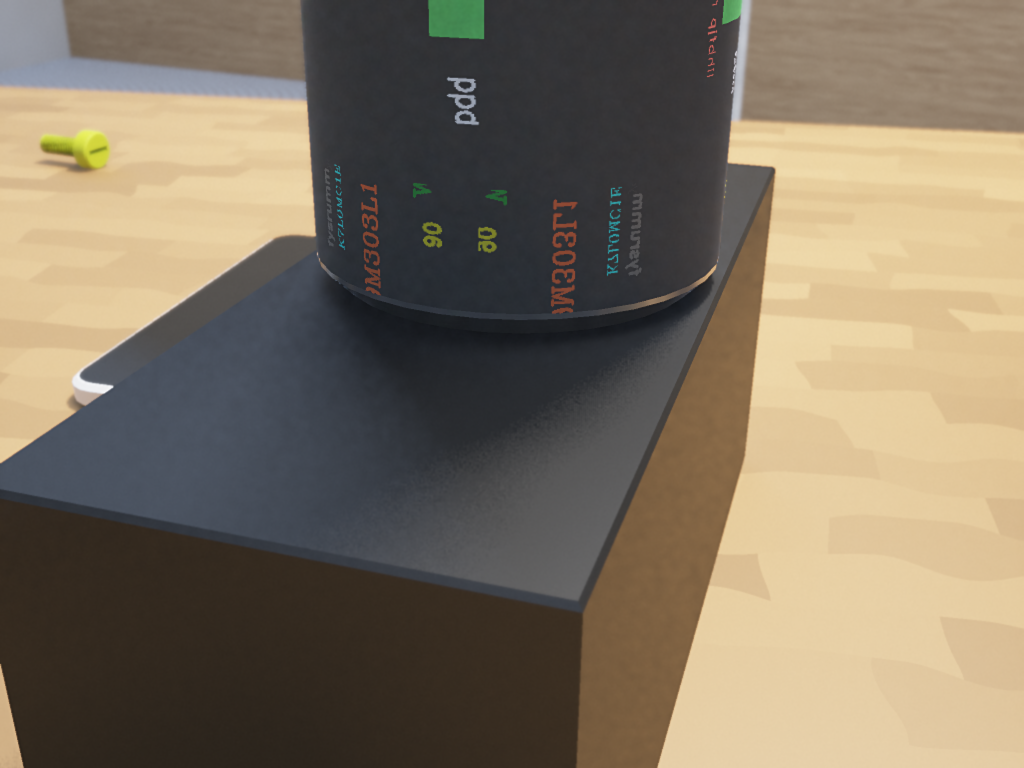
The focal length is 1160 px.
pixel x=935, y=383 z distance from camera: 36.8 cm
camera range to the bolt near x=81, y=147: 58.3 cm
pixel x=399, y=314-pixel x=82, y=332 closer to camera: Pixel x=399, y=314
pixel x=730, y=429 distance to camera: 26.4 cm
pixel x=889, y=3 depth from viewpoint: 311.5 cm
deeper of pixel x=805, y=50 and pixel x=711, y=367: Pixel x=805, y=50
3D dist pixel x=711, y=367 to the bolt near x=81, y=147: 46.7 cm
